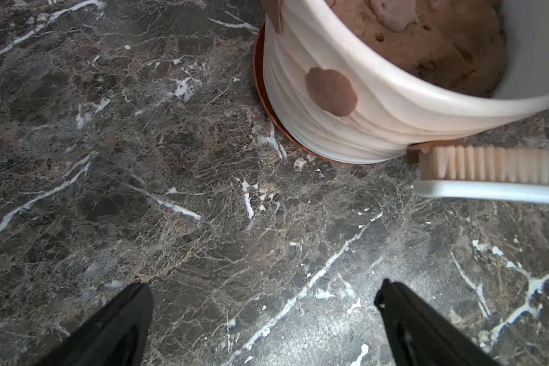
Lining the jaws up with the ceramic pot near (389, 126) requires a translation of 3 in to the right and 2 in up.
The ceramic pot lies ahead of the gripper tips, along the gripper axis, by 3 in.
